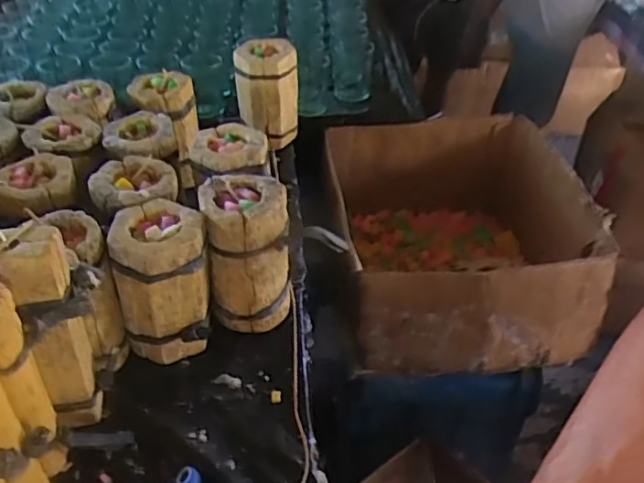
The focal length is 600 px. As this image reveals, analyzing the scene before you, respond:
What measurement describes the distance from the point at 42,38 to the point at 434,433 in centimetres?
102.2

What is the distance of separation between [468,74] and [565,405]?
3.906 feet

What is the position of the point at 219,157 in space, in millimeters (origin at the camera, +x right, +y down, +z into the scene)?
(-119, -97, 690)

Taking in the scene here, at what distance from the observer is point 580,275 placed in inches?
33.11

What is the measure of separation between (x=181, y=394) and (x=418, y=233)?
696 millimetres

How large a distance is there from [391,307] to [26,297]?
49.4cm

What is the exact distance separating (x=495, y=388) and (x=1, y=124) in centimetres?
83.8

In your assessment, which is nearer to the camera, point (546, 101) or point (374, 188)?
point (374, 188)

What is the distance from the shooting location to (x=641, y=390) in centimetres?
35.5

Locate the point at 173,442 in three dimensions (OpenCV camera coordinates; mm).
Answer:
(-142, 192, 568)

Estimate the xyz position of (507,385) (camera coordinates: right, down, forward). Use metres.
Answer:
(0.304, 0.237, 1.013)

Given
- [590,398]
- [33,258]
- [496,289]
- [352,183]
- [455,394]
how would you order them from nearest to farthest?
1. [590,398]
2. [33,258]
3. [496,289]
4. [455,394]
5. [352,183]

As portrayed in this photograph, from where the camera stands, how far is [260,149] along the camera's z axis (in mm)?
703

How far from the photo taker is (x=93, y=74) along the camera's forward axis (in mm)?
1032

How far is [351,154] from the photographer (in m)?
1.096

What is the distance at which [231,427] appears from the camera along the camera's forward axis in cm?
58.8

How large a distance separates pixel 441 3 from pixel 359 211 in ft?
2.739

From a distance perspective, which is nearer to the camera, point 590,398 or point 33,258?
point 590,398

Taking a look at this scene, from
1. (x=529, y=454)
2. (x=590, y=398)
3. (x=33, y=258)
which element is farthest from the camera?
(x=529, y=454)

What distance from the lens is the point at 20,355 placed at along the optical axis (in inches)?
17.60

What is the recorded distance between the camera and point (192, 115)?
842 mm

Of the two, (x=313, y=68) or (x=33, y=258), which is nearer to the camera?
(x=33, y=258)

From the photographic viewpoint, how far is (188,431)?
57.9cm
